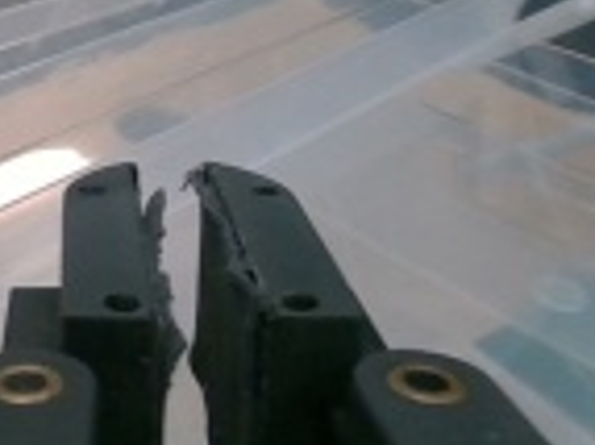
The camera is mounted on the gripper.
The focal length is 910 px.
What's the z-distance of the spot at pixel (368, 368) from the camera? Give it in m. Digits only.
0.077
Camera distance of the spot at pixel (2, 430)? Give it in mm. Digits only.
65
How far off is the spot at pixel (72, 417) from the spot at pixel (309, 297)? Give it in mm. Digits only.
25
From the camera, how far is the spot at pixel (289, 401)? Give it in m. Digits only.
0.082
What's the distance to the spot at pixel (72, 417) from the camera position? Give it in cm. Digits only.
6.7
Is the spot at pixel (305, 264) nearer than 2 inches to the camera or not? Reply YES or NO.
NO.
